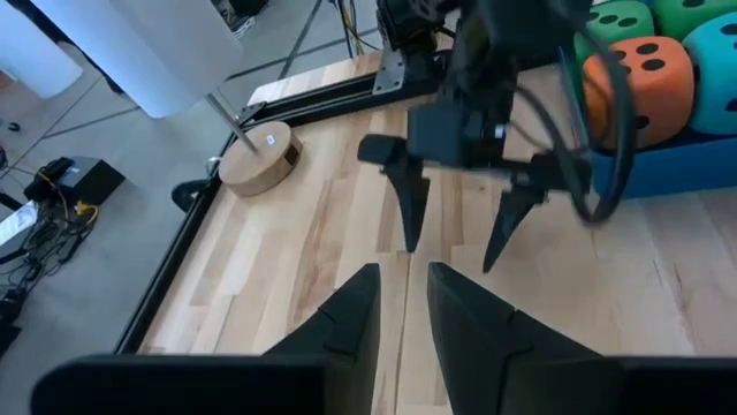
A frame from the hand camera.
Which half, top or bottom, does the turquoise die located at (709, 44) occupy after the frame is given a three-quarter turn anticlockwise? bottom
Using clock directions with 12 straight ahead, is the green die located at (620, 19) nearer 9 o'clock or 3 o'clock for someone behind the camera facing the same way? 3 o'clock
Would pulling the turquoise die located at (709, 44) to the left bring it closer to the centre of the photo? yes
